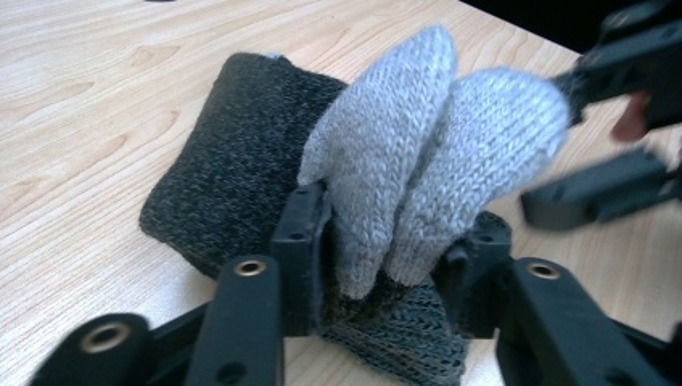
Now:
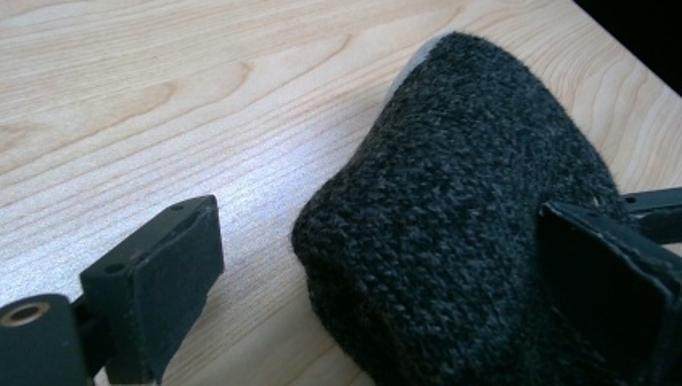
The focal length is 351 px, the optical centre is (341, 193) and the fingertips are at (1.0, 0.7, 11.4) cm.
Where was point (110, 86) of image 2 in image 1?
[84, 145]
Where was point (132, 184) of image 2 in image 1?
[104, 197]
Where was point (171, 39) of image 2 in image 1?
[121, 108]
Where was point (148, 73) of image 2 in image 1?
[108, 132]
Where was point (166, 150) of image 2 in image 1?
[124, 174]
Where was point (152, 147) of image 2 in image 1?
[114, 174]
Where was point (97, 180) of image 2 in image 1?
[81, 200]
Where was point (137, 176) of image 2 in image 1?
[107, 192]
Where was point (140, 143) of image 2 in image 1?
[107, 174]
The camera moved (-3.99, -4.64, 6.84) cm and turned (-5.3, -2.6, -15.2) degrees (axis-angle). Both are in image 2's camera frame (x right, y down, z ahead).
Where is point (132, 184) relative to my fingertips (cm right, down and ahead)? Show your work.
Same point in image 1: (104, 197)
Lens distortion: small
Without the rotation = (104, 197) rotated by (5.3, 2.6, 15.2) degrees = (135, 106)
Shift in y = 106 - 184 = -78 px
Pixels from centre = 106 - 193 = -87 px
Depth = (focal length * move down - pixels from centre * move ahead) / shift = (351 * (-4.64) - (-87) * 6.84) / (-78) = (-1628.64 - (-595.08)) / (-78) = -1033.56 / (-78) = 13.3 cm
Right of the camera = (x - centre x) * depth / focal length = (132 - 341) * 13.3 / 351 = -7.9 cm
Down from the camera = (y - centre y) * depth / focal length = (184 - 193) * 13.3 / 351 = -0.3 cm
Offset = (right, down, depth) - fingertips = (-7.9, -0.3, 13.3) - (1.0, 0.7, 11.4) = (-8.9, -1.0, 1.9) cm
Between the fingers? no
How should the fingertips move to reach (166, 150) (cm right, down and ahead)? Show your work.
Same point in image 1: (124, 174)
Lens distortion: small
Without the rotation = (124, 174) rotated by (5.3, 2.6, 15.2) degrees = (158, 89)
Shift in y = 89 - 150 = -61 px
Pixels from centre = 89 - 193 = -104 px
Depth = (focal length * move down - pixels from centre * move ahead) / shift = (351 * (-4.64) - (-104) * 6.84) / (-61) = (-1628.64 - (-711.36)) / (-61) = -917.28 / (-61) = 15.0 cm
Right of the camera = (x - centre x) * depth / focal length = (166 - 341) * 15.0 / 351 = -7.5 cm
Down from the camera = (y - centre y) * depth / focal length = (150 - 193) * 15.0 / 351 = -1.8 cm
Offset = (right, down, depth) - fingertips = (-7.5, -1.8, 15.0) - (1.0, 0.7, 11.4) = (-8.5, -2.5, 3.6) cm
Between the fingers? no
